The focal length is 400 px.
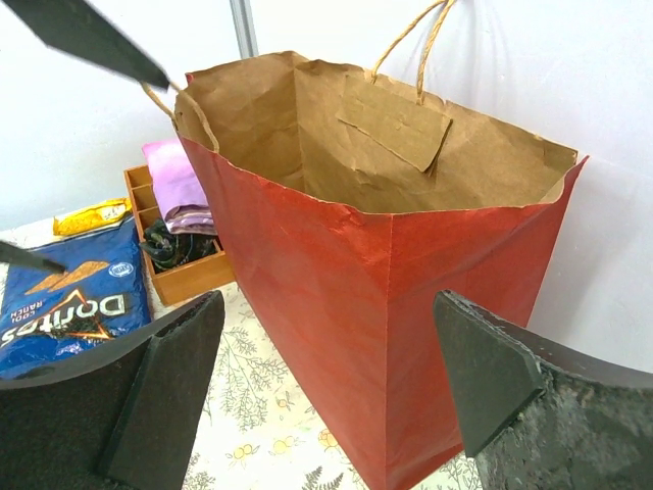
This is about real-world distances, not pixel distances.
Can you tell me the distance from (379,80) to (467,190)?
4.76 inches

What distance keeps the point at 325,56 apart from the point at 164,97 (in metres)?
0.368

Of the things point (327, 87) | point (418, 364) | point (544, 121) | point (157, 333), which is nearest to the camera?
point (157, 333)

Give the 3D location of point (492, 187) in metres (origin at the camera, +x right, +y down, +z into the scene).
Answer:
(0.105, -0.040, 0.258)

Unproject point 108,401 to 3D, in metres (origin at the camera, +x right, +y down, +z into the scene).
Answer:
(-0.041, 0.028, 0.073)

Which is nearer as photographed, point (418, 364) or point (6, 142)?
point (418, 364)

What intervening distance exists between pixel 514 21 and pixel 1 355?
1.856ft

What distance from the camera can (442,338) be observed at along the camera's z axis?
13.9 centimetres

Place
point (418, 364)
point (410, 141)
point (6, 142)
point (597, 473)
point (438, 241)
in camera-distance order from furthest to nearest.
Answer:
point (6, 142), point (410, 141), point (418, 364), point (438, 241), point (597, 473)

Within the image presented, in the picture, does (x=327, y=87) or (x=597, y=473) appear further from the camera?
(x=327, y=87)

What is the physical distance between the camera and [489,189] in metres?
0.260

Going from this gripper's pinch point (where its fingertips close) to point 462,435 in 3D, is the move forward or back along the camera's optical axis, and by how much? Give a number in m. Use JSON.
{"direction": "back", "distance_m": 0.031}

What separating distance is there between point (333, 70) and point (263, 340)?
291 millimetres

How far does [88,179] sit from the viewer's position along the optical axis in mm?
736

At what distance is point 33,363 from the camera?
421mm

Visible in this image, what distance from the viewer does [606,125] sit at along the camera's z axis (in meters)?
0.236

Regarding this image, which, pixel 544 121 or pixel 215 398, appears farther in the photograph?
pixel 215 398

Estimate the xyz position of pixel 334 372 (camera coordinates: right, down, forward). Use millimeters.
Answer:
(3, 82, 266)

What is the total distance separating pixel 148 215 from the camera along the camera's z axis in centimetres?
60.7

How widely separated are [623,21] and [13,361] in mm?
585

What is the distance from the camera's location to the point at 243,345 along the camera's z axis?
0.448 m

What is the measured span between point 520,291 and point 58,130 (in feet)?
2.497

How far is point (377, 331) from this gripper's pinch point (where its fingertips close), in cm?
5.5

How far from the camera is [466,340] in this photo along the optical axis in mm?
113

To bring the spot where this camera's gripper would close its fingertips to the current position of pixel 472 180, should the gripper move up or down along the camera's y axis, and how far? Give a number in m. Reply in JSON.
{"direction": "up", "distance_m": 0.066}

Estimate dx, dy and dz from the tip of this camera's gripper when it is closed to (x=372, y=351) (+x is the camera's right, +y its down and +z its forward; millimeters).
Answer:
(23, 34, 58)

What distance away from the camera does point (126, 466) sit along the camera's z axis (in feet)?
0.260
